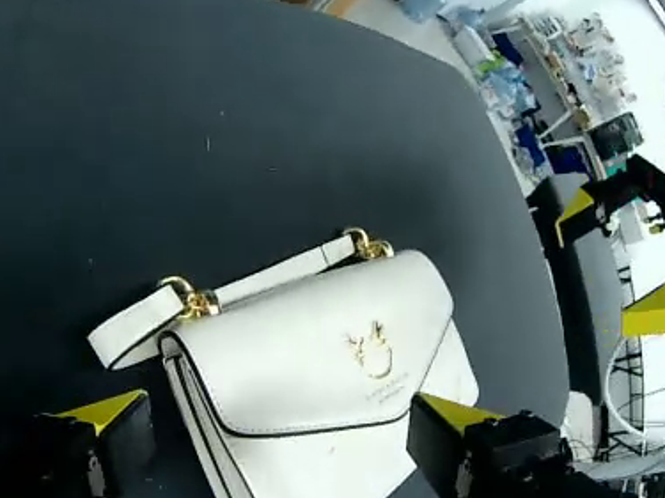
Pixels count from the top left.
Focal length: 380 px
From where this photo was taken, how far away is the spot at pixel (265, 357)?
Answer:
17.3cm.
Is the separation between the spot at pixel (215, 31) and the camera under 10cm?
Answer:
No.
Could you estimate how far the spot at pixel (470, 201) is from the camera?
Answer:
48.8cm.
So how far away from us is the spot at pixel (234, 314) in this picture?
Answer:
18.1cm.
